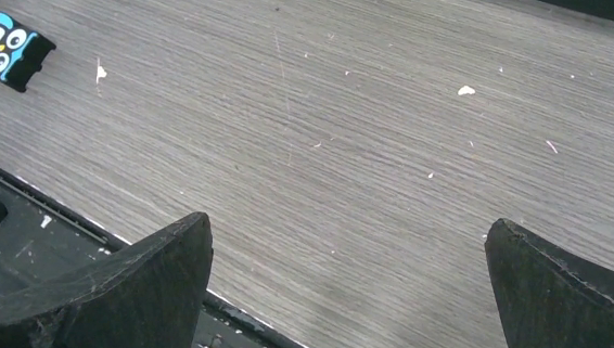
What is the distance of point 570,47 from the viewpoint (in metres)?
0.290

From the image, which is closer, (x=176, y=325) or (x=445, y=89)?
(x=176, y=325)

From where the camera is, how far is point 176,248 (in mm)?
125

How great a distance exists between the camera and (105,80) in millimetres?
382

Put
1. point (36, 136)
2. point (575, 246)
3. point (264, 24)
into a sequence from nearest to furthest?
point (575, 246)
point (264, 24)
point (36, 136)

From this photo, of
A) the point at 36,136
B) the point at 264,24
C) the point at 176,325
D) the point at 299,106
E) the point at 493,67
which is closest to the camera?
the point at 176,325

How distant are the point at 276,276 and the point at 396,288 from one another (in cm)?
7.6

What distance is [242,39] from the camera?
0.359m

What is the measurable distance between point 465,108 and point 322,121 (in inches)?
3.77

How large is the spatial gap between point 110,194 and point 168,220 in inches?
2.05

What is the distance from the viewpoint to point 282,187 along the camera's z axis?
31.5 centimetres

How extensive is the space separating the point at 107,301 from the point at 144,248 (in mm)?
26

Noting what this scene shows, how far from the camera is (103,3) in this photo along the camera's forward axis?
40.7 cm

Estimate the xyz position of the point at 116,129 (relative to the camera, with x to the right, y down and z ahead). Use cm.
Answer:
(-14.0, -3.3, 36.4)

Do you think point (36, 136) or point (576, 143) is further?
point (36, 136)

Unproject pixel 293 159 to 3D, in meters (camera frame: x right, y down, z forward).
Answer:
(-0.008, -0.009, 0.319)

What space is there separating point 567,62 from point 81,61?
36.4cm

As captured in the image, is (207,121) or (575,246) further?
(207,121)

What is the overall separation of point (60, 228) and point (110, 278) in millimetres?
286

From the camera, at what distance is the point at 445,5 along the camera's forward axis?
323mm

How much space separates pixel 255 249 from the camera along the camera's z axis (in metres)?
0.307

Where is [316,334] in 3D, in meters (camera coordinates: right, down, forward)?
(0.006, 0.096, 0.281)

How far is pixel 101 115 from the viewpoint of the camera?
37.2 cm
